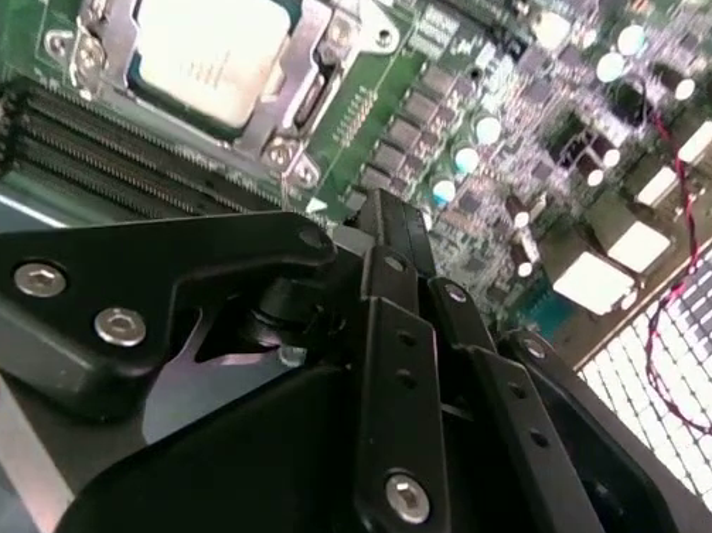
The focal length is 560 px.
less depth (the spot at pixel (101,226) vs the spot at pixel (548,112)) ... The spot at pixel (101,226).
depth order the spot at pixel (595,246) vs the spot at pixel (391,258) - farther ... The spot at pixel (595,246).
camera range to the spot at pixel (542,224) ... 215 mm.
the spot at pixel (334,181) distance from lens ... 210 mm.
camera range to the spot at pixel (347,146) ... 202 mm.
